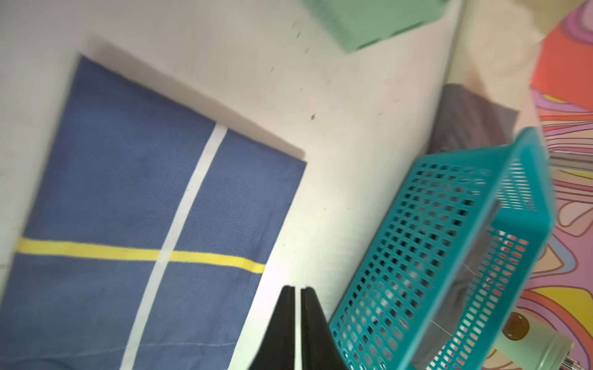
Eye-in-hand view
### Need to know: does aligning with the basket at pixel (454,185) require a leftward move of the jaws?
No.

### Does the cloth at pixel (134,145) lie closer than 3 inches to the tips of the claw?
No.

### Would the basket at pixel (454,185) remain out ahead of the end effector after it moves 3 inches forward?
Yes.

